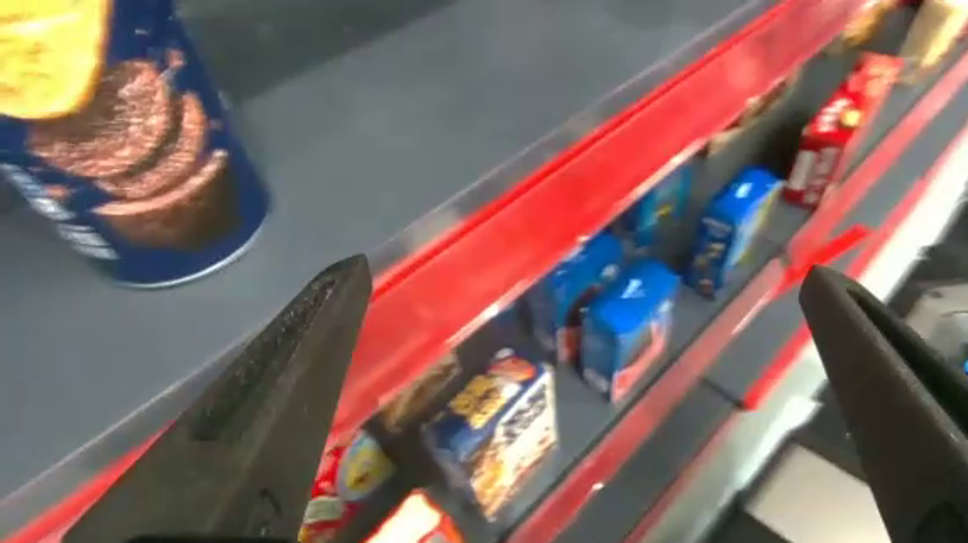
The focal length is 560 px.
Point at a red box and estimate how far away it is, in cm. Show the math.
Pixel: (833, 134)
Opposite edges: (818, 114), (859, 139)
Size in pixels = sqrt((859 - 818)^2 + (139 - 114)^2) = 48 px
True size ≈ 6.2 cm
Depth = focal length * true size / size in pixels = 560 * 6.2 / 48 = 72.3 cm
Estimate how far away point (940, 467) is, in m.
0.081
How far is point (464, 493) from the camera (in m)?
0.488
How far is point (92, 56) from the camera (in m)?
0.140
